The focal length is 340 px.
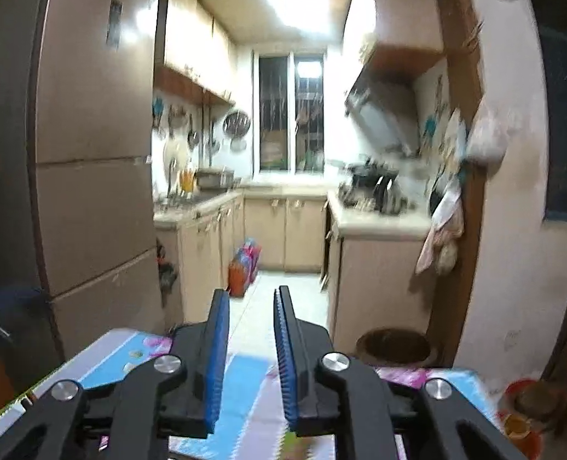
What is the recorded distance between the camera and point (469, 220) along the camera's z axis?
49.74 inches

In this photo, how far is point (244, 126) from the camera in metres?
3.353

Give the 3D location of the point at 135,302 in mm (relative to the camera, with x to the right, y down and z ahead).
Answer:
(-535, 271, 1121)

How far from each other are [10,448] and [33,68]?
36.70 inches

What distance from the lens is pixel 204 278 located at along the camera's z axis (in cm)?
209.5

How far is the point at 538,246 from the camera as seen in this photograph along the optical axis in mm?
1215

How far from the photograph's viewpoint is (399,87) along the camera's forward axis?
1.999 meters

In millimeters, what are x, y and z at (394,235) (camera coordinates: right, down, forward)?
(533, 30, 1554)

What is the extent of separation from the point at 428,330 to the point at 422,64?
1.454m

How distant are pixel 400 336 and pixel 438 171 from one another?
894 mm

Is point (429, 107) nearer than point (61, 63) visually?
No

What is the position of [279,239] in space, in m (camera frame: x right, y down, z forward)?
(-0.037, 0.089, 3.118)

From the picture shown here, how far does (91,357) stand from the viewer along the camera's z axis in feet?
1.828

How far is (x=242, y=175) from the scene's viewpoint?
345.7 cm

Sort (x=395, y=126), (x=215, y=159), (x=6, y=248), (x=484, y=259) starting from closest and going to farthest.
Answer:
(x=6, y=248) → (x=484, y=259) → (x=395, y=126) → (x=215, y=159)

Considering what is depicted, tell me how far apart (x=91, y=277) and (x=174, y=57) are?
1.479m

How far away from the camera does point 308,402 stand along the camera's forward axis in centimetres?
6.9

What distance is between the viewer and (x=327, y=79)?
3278mm

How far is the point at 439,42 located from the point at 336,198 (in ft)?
4.748

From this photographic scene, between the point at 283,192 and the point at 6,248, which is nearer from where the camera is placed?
the point at 6,248

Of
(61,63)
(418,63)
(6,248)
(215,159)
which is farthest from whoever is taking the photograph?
(215,159)

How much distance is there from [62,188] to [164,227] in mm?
915

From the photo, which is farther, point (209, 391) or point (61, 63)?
point (61, 63)
